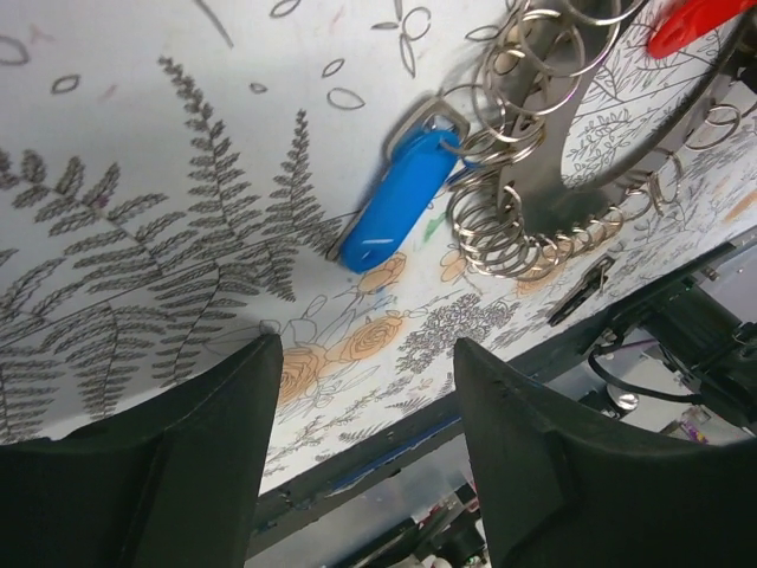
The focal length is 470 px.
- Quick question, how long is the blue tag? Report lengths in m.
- 0.047 m
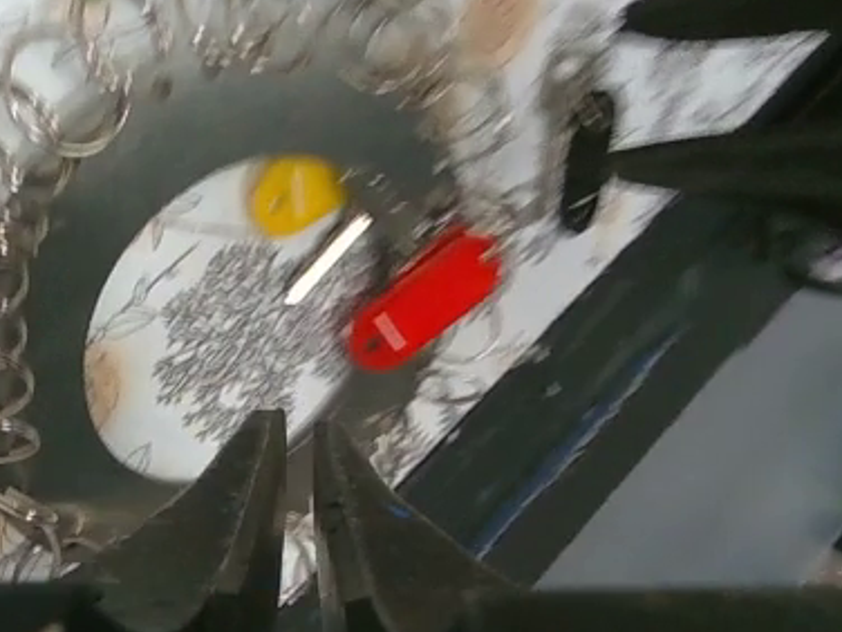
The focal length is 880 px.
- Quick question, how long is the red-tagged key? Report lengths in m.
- 0.051 m
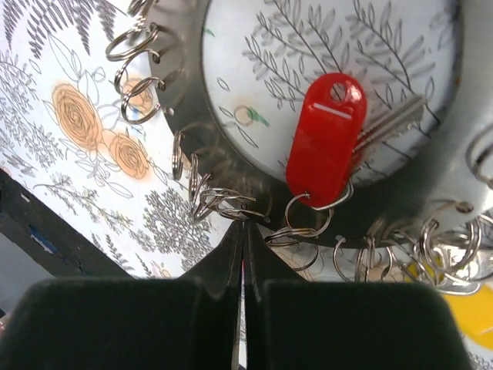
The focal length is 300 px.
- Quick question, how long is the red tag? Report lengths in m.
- 0.049 m
